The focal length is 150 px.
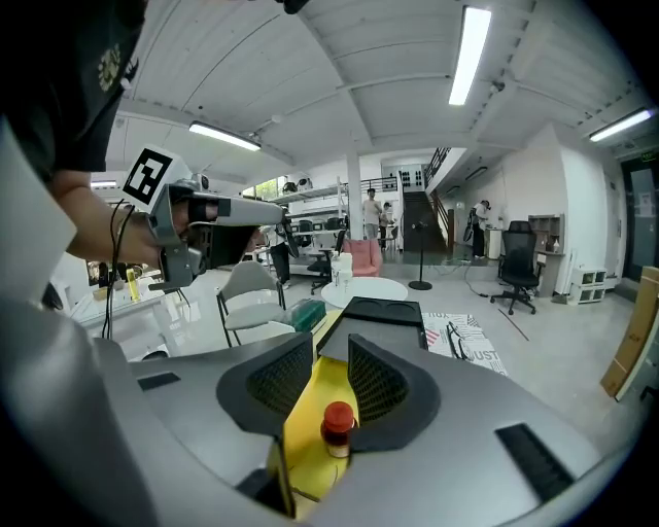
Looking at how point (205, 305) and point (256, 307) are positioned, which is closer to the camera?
point (256, 307)

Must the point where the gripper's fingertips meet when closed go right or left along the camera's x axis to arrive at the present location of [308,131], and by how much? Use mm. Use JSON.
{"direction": "left", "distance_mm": 397}

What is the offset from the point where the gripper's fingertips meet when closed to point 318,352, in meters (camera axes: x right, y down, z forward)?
(-0.016, 0.128, 0.168)

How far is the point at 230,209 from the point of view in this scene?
0.466ft

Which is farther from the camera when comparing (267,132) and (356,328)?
(267,132)

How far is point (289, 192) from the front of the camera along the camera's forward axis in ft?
11.387

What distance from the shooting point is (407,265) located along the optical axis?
9.722ft

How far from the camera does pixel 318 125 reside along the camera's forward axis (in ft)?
7.216

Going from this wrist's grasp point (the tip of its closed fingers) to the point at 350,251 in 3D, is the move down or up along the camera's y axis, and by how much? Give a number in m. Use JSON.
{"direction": "up", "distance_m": 0.176}

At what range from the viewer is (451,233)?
3861mm

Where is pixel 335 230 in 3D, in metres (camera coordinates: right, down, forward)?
(0.082, -0.521, 2.795)

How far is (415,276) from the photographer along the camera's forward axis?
9.475 feet

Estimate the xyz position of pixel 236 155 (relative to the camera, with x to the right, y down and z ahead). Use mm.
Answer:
(-2119, -2314, 2831)

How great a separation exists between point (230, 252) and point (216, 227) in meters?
0.038

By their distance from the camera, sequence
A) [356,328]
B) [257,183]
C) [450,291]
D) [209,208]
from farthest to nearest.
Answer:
[257,183], [450,291], [356,328], [209,208]

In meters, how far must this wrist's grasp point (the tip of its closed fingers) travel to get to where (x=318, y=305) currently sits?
0.360

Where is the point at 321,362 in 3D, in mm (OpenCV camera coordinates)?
(-17, 200, 267)

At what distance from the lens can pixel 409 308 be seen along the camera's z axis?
0.390 m

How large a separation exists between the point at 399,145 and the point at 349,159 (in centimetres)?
102.5

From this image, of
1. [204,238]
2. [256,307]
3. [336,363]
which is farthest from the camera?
[256,307]

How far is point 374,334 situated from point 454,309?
82.08 inches

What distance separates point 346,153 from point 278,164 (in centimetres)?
186.4

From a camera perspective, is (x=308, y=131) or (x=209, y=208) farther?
(x=308, y=131)

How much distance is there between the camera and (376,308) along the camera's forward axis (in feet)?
1.337

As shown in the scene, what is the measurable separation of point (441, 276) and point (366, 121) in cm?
311.7

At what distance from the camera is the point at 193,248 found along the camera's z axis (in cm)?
14.2

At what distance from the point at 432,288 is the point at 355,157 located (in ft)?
9.513
